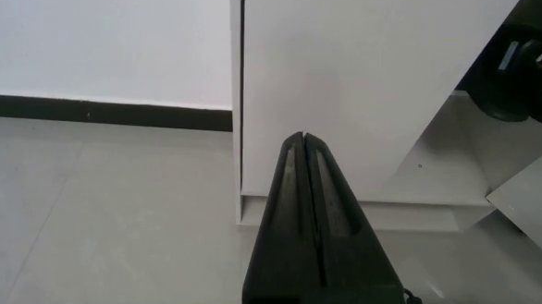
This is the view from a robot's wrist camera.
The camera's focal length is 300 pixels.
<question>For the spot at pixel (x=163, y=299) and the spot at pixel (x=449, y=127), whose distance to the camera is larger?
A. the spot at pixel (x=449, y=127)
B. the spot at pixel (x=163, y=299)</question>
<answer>A</answer>
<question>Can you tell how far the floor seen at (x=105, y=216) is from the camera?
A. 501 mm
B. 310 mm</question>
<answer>A</answer>
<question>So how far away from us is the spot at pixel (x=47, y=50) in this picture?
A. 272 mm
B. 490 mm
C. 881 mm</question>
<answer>B</answer>
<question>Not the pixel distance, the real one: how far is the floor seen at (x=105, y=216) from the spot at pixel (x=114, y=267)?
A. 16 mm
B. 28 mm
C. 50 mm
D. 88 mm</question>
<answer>D</answer>
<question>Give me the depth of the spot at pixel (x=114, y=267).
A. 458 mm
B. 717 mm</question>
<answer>A</answer>
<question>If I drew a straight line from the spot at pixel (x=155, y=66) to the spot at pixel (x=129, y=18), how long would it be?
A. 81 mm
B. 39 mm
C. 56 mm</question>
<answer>A</answer>
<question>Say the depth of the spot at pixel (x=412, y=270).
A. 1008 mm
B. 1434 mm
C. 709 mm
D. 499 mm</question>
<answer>D</answer>
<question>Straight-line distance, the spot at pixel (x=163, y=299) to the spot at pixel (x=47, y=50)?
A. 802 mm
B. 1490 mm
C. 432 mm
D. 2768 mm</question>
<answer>C</answer>
